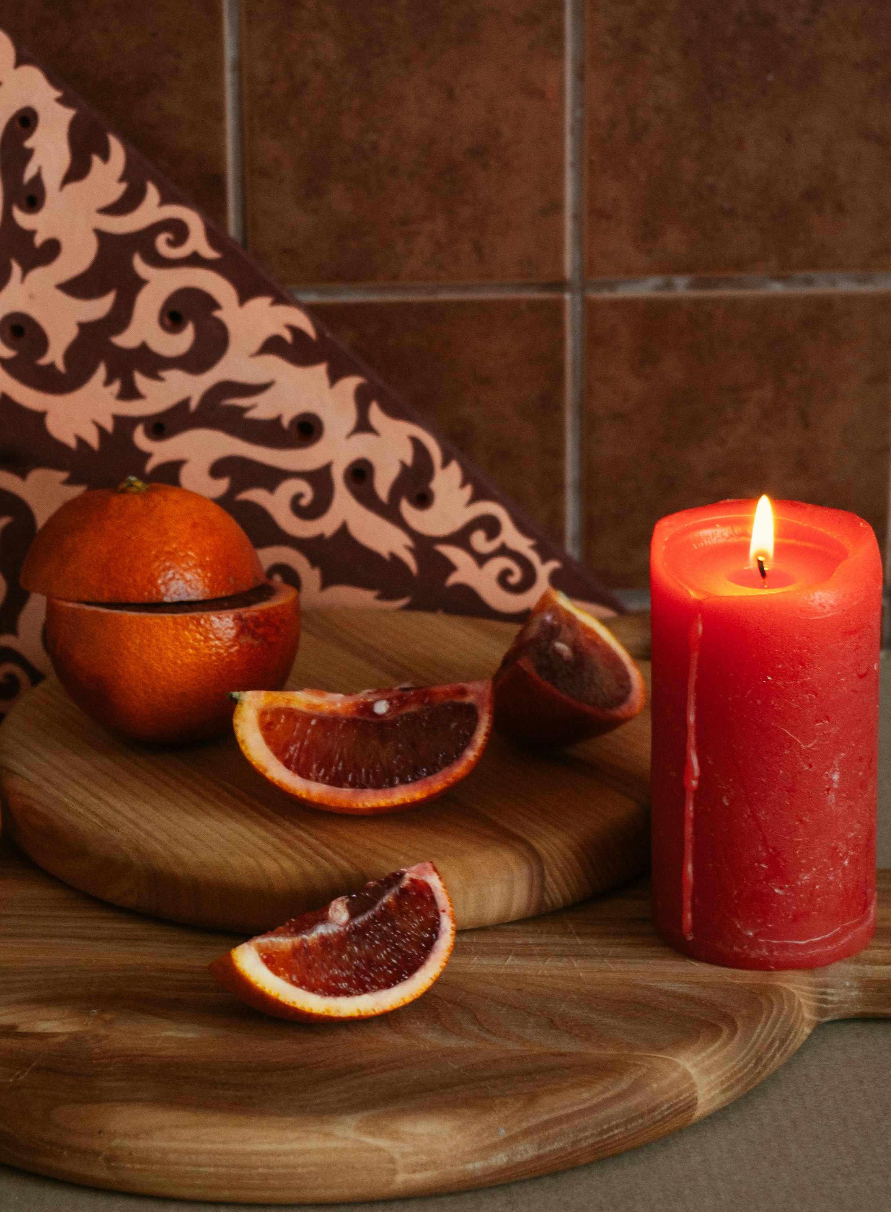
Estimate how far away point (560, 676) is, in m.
0.979
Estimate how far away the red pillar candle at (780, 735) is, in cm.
87.9
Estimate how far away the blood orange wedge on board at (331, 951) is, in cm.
87.7
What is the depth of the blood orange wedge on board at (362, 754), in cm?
94.4
